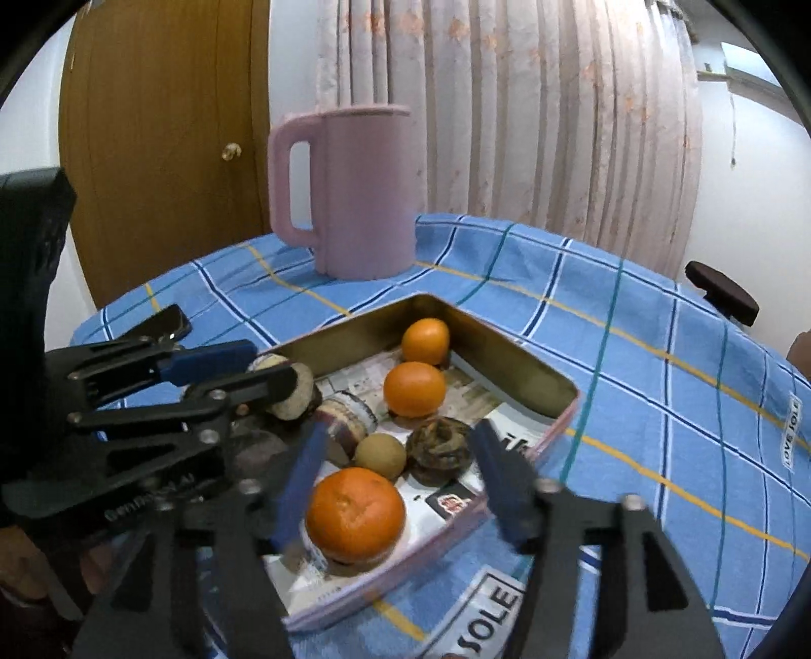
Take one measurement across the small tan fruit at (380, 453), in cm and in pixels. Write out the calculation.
Physical span ≈ 2.7 cm
Opposite edges: (358, 444), (405, 464)
Apparent span = √((405 − 358)² + (464 − 444)²) = 51 px
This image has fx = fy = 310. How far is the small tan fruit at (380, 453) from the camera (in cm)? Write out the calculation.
Depth = focal length × physical span ÷ apparent span = 310 × 2.7 ÷ 51 = 16.4 cm
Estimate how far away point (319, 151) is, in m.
0.295
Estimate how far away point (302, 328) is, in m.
0.283
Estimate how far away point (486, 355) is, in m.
0.218
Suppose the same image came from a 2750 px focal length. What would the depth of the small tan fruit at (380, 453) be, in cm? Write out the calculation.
Depth = focal length × physical span ÷ apparent span = 2750 × 2.7 ÷ 51 = 145.6 cm
